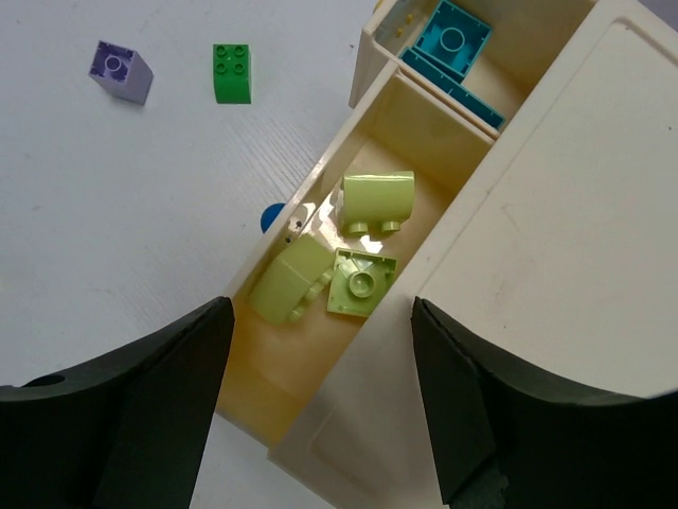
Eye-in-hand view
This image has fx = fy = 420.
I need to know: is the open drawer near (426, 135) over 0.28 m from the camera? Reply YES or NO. NO.
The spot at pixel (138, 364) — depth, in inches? 3.4 in.
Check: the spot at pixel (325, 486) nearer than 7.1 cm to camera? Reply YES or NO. NO.
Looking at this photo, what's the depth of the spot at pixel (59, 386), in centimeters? 7.1 cm.
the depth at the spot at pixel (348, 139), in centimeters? 16.3 cm.
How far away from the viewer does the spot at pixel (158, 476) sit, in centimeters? 9.1 cm.
